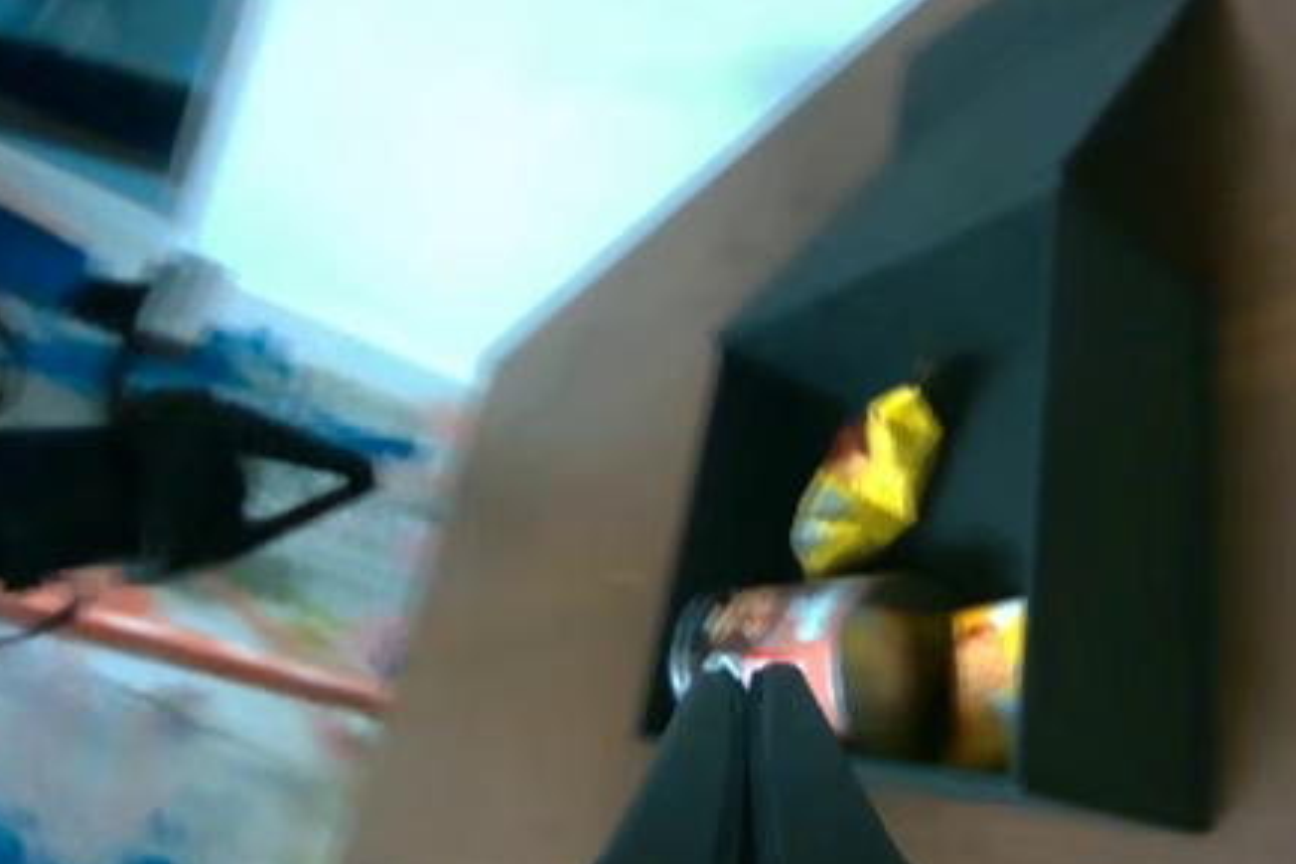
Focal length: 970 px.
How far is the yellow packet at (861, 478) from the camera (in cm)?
40.3
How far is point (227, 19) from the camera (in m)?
0.75
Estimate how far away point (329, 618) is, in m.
1.17
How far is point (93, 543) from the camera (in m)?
0.35
